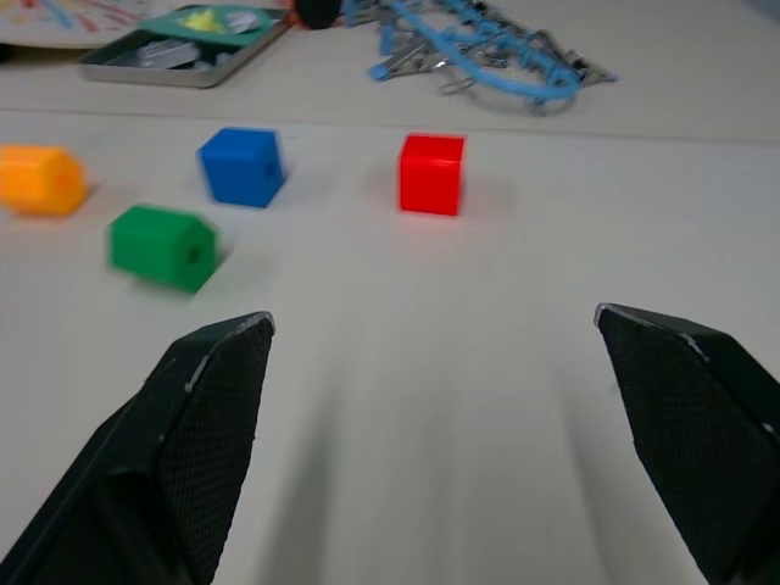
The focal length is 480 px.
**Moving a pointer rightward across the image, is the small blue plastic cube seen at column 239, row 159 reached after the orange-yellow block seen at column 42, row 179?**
Yes.

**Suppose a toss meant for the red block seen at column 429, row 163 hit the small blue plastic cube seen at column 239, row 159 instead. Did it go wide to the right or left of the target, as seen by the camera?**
Left.

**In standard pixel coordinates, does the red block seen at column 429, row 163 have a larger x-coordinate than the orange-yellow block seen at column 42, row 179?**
Yes.

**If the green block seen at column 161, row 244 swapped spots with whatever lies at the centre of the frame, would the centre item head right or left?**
Left.

